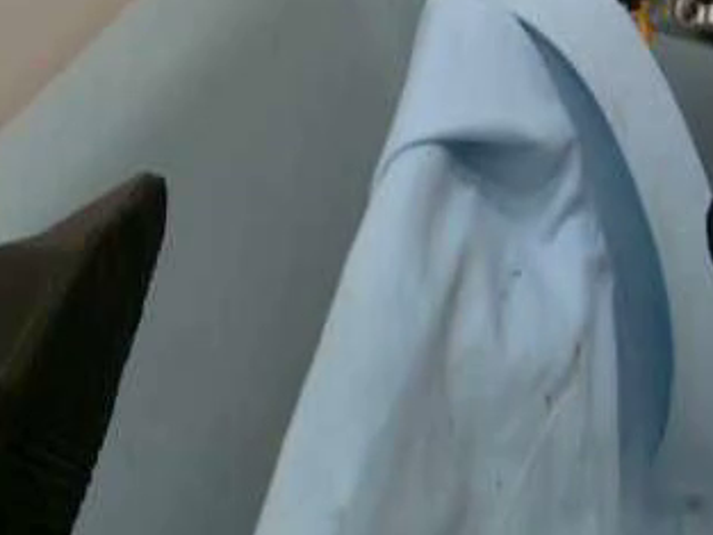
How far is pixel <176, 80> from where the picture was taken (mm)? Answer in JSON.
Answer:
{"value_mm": 653}
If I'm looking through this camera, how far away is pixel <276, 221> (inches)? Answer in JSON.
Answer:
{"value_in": 30}
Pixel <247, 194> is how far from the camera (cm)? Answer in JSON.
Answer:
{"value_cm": 72}
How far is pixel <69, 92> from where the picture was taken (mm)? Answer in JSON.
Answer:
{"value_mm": 611}
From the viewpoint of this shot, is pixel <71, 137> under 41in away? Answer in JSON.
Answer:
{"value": true}
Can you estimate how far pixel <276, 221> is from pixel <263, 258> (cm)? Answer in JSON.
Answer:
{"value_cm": 3}
